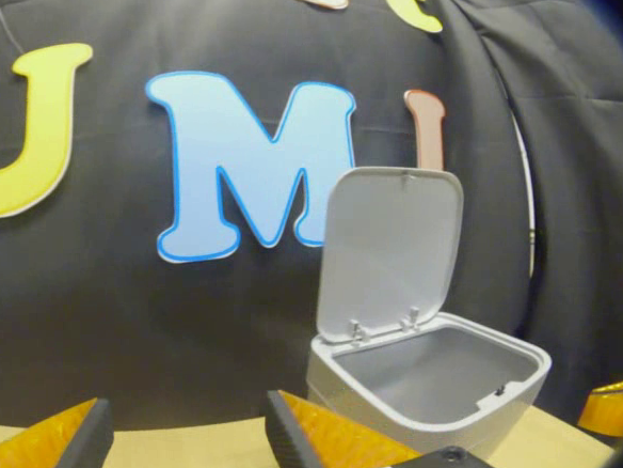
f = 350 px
<question>Looking at this photo, what's the depth of the spot at pixel (266, 300) (inches)? Tell me briefly.</question>
<answer>Its depth is about 22.7 inches.</answer>
<question>Looking at this photo, what's the depth of the spot at pixel (209, 392) (inches)? Tell me briefly.</question>
<answer>Its depth is about 20.8 inches.</answer>
<question>Looking at this photo, what's the depth of the spot at pixel (420, 235) (inches)? Tell me briefly.</question>
<answer>Its depth is about 16.3 inches.</answer>
<question>Looking at this photo, what's the depth of the spot at pixel (358, 53) (inches)? Tell me briefly.</question>
<answer>Its depth is about 28.2 inches.</answer>
<question>Looking at this photo, what's the depth of the spot at pixel (82, 238) (inches)? Tell me briefly.</question>
<answer>Its depth is about 16.9 inches.</answer>
<question>Looking at this photo, what's the depth of the spot at pixel (195, 298) (inches)? Tell me briefly.</question>
<answer>Its depth is about 20.1 inches.</answer>
<question>For this image, is the spot at pixel (472, 255) less than 82 inches away from the camera? Yes or no?</question>
<answer>yes</answer>
<question>Estimate the true distance between the spot at pixel (82, 238) and the spot at pixel (358, 53). Give it in inches. Tell me briefly.</question>
<answer>About 29.5 inches, straight-line.</answer>
